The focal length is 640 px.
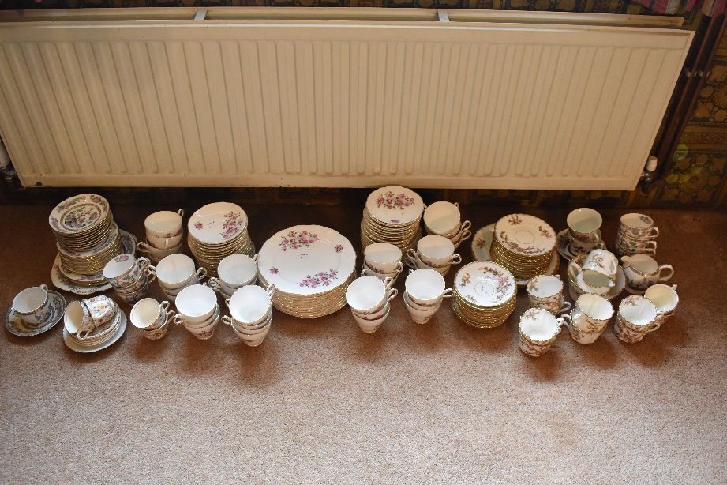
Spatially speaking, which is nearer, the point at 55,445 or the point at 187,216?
the point at 55,445

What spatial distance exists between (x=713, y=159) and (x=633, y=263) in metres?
0.54

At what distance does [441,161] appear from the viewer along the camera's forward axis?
2288mm

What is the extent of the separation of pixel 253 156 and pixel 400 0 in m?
0.72

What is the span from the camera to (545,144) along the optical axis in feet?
7.34

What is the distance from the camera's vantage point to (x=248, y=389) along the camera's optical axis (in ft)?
6.45

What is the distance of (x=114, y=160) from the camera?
2266mm

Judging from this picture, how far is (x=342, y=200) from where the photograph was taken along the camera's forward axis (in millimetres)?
2585

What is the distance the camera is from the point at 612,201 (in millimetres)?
2594

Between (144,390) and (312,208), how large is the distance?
0.98 metres

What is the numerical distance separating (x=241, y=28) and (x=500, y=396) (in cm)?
136

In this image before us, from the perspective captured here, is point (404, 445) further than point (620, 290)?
No

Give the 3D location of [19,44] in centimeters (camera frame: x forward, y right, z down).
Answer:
(194, -105, -60)

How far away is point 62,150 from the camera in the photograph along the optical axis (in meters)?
2.23

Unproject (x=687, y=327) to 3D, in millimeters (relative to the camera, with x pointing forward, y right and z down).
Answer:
(2172, 1093, 286)

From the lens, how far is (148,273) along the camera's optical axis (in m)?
2.22

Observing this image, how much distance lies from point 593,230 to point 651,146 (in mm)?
357

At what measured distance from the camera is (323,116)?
215 centimetres

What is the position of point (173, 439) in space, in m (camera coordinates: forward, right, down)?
(1.84, -0.55, 0.57)

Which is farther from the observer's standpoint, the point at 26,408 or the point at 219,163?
the point at 219,163

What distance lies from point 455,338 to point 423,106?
776mm
